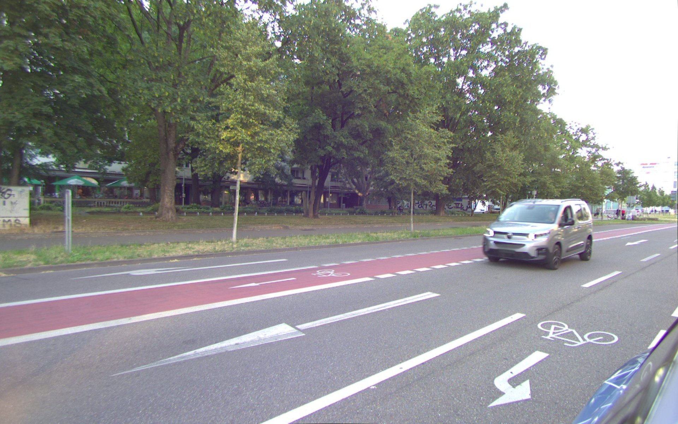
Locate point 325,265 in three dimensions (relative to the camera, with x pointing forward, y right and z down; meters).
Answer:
(8.87, -0.23, 1.41)

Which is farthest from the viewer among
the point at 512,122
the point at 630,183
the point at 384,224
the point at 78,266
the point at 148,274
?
the point at 630,183

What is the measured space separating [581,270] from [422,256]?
13.2ft

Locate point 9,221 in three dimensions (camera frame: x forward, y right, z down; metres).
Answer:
(12.60, -11.69, 0.48)

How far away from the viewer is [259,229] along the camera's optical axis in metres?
17.7

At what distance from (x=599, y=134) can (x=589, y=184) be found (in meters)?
25.3

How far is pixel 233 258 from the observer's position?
10145 mm

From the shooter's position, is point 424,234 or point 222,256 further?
point 424,234

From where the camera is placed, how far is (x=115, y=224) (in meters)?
15.0

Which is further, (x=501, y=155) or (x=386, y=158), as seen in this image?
(x=501, y=155)

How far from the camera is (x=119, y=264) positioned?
8.88m

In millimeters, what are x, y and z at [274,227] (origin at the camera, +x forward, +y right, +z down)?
(18911, -3255, 1012)

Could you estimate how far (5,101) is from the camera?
10092 millimetres

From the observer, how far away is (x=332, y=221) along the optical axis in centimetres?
2244

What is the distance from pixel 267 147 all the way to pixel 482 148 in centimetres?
2125

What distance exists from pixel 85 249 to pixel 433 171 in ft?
50.2

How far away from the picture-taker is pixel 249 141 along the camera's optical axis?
11413 mm

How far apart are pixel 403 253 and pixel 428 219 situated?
57.5ft

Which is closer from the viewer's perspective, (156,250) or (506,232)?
(506,232)

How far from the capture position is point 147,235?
13725 mm

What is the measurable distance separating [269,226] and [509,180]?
1711cm

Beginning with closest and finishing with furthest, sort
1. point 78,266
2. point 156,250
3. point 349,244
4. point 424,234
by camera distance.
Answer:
point 78,266 < point 156,250 < point 349,244 < point 424,234

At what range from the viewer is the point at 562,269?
866cm
